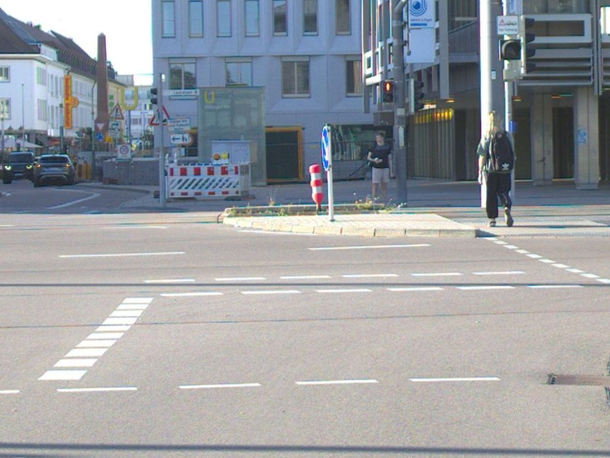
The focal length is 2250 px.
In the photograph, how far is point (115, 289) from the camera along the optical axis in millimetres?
21388

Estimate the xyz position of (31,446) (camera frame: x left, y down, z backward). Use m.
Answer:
(1.31, 1.04, -10.91)

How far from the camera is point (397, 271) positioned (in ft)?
77.3

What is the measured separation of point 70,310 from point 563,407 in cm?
755

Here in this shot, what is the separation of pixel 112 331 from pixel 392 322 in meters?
2.22

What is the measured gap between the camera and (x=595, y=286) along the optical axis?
21491 mm

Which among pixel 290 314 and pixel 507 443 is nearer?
pixel 507 443

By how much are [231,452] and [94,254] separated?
52.2 feet

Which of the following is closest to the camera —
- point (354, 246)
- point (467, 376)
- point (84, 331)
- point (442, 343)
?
point (467, 376)

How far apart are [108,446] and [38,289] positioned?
1056 centimetres

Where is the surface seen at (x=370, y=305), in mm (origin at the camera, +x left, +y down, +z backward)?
(-569, 654, -19600)

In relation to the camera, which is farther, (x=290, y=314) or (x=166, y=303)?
(x=166, y=303)

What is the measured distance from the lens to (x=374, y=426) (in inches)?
459

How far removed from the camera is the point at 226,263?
2484 cm

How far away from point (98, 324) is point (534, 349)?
159 inches

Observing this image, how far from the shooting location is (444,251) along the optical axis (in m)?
26.4

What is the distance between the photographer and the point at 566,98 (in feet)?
244

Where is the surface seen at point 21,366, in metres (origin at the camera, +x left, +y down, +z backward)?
(1.82, 0.88, -14.56)

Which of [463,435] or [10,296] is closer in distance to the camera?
[463,435]

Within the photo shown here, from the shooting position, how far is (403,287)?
2125 centimetres

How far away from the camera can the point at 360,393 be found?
42.5 feet

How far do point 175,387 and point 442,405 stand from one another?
5.54ft

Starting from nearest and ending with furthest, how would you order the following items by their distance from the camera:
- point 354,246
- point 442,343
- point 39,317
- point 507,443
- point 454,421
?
point 507,443, point 454,421, point 442,343, point 39,317, point 354,246
